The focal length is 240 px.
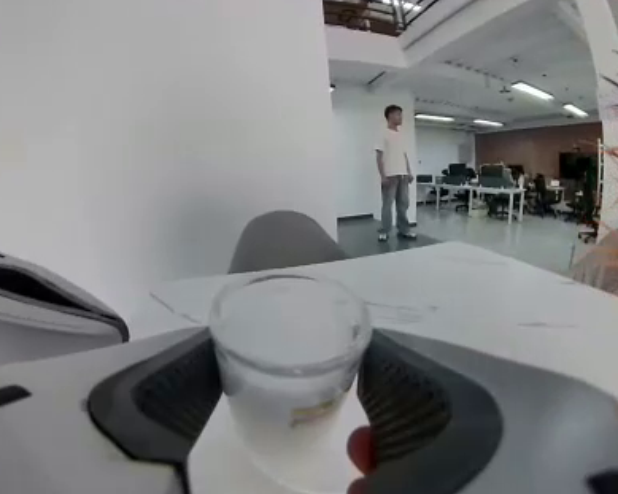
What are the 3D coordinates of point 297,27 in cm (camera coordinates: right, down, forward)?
(-3.4, -117.9, 98.6)

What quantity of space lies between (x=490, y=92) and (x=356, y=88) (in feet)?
8.94

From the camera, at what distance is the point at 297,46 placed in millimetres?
1013

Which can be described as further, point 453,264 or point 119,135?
point 119,135

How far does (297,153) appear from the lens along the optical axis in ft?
3.76

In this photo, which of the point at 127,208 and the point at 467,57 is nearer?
the point at 127,208

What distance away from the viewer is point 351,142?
4.01 metres

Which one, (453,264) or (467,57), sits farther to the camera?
(467,57)

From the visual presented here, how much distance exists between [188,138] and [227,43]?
1.759 ft

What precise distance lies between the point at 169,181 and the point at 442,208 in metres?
6.12

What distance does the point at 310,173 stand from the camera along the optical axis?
119.8cm

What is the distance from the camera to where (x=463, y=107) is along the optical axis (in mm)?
4535

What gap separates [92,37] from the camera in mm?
621

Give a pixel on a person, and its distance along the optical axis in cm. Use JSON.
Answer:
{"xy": [396, 172], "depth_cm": 292.7}

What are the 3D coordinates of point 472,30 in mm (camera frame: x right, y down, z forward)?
(1706, -2048, 1582)

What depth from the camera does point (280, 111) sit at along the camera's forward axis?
106.5 cm

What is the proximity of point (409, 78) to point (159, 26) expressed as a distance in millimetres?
4169

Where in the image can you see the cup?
[289,372]

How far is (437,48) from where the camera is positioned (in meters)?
2.05
